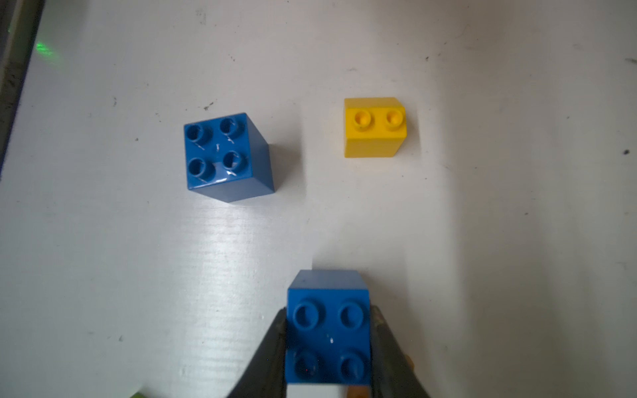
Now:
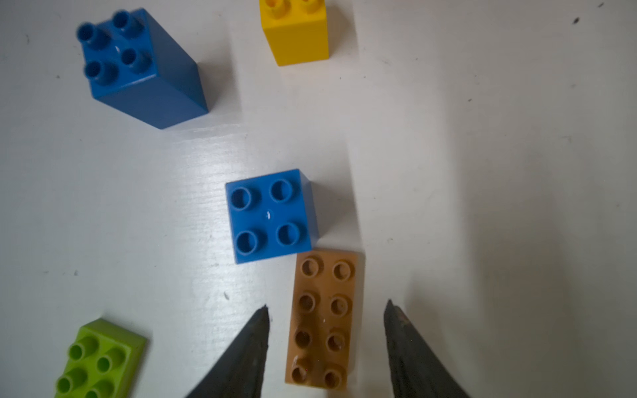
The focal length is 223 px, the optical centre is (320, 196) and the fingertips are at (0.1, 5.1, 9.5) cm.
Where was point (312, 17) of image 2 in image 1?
[393, 134]
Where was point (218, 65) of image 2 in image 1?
[288, 148]
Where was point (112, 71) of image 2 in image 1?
[210, 168]
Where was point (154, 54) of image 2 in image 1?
[250, 157]
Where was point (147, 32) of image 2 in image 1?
[246, 135]
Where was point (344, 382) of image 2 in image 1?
out of view
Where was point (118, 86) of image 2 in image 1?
[214, 181]
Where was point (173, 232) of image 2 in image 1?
[227, 308]
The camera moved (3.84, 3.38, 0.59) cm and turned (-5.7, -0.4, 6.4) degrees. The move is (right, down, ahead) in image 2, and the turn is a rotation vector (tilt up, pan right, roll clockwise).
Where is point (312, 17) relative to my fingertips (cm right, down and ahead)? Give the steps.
Same point in image 1: (393, 134)
Lens distortion: small
Corrected for the turn = (393, 134) rotated by (5.7, 0.4, -6.4) degrees = (388, 101)
Disparity in y = 101 - 17 = 84 px
Pixels from centre = 101 - 196 = -95 px
Depth = (focal length × move down - pixels from centre × move ahead) / disparity = (223 × 3.38 - (-95) × 0.59) / 84 = (753.74 - (-56.05)) / 84 = 809.79 / 84 = 9.6 cm
Right of the camera ≈ -0.4 cm
Down from the camera ≈ -7.2 cm
Offset = (right, down, depth) - fingertips = (-0.4, -7.2, 9.6) - (0.1, 5.1, 9.5) = (-0.5, -12.3, 0.1) cm
Between the fingers? no
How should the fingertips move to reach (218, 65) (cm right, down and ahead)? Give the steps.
Same point in image 1: (288, 148)
Lens distortion: small
Corrected for the turn = (288, 148) rotated by (5.7, 0.4, -6.4) degrees = (282, 128)
Disparity in x = 282 - 218 = 64 px
Pixels from centre = 282 - 320 = -38 px
Depth = (focal length × move right - pixels from centre × move ahead) / disparity = (223 × 3.84 - (-38) × 0.59) / 64 = (856.32 - (-22.42)) / 64 = 878.74 / 64 = 13.7 cm
Right of the camera ≈ -6.2 cm
Down from the camera ≈ -7.5 cm
Offset = (right, down, depth) - fingertips = (-6.2, -7.5, 13.7) - (0.1, 5.1, 9.5) = (-6.3, -12.6, 4.2) cm
Between the fingers? no
